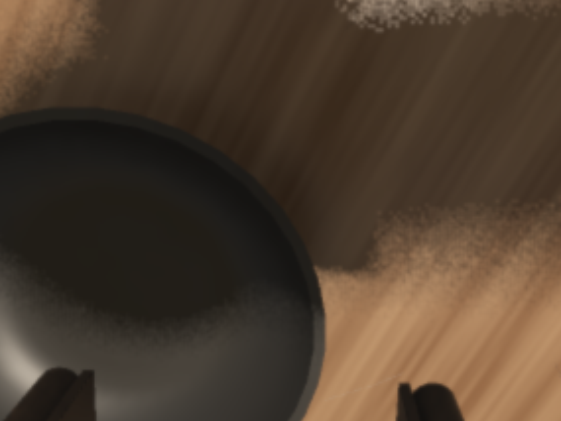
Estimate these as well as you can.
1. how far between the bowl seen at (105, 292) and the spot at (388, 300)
0.081 m.
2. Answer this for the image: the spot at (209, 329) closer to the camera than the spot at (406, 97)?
No.
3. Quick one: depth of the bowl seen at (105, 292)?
0.164 m.
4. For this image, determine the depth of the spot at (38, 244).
0.160 m.
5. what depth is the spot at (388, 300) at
0.164 m.
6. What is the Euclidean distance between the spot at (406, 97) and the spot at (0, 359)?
0.136 m.
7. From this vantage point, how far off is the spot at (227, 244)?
0.155 m.
